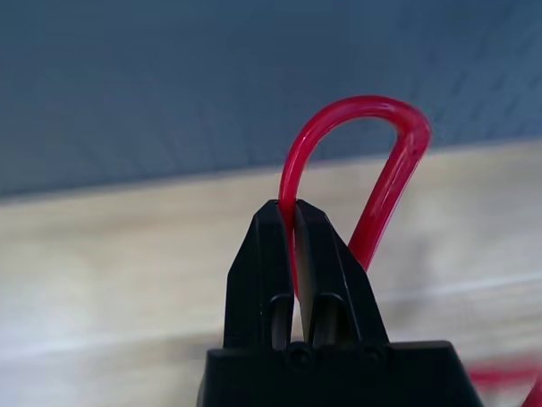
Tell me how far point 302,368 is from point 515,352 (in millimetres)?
212

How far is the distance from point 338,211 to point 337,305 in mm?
166

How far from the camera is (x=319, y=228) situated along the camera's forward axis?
0.112m

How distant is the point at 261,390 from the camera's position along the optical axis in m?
0.058

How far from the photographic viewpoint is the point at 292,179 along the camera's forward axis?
0.424 ft

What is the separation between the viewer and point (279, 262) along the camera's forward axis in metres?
0.095

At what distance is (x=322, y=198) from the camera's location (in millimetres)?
253

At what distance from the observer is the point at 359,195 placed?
9.96 inches

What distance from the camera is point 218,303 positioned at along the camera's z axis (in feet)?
0.735

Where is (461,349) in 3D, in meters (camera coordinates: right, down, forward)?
(0.117, 0.089, 0.212)

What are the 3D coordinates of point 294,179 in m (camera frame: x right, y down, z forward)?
(0.009, -0.009, 0.129)

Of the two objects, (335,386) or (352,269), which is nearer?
(335,386)

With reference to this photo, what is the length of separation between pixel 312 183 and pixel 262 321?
18.5cm

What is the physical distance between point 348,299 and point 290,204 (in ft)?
0.158

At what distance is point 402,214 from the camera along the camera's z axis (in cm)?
25.0

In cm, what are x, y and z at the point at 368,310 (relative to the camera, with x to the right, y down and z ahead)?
(2.3, 2.5, 8.3)

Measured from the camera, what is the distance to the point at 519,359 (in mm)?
208

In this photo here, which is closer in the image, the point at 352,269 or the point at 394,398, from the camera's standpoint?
the point at 394,398

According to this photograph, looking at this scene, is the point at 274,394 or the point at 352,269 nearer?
the point at 274,394

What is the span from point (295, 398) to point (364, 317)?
0.099 ft
